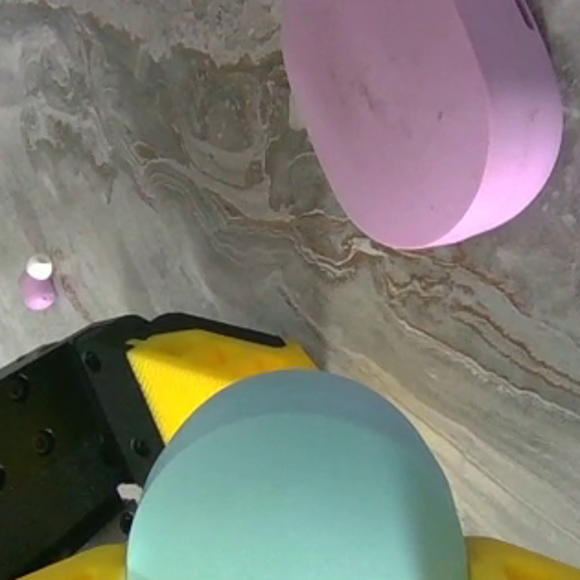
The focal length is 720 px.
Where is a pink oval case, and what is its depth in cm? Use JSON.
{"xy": [417, 58], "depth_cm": 10.9}
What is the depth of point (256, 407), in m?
0.092
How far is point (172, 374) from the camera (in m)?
0.172
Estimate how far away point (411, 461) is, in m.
0.090
